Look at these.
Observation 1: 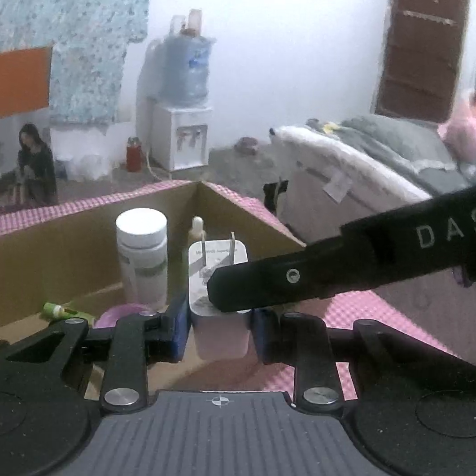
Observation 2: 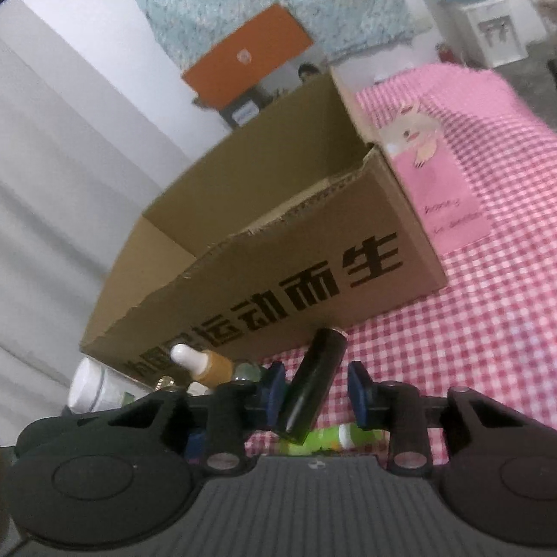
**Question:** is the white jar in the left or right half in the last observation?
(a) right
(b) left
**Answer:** (b) left

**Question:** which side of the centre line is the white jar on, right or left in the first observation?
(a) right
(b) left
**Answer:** (b) left

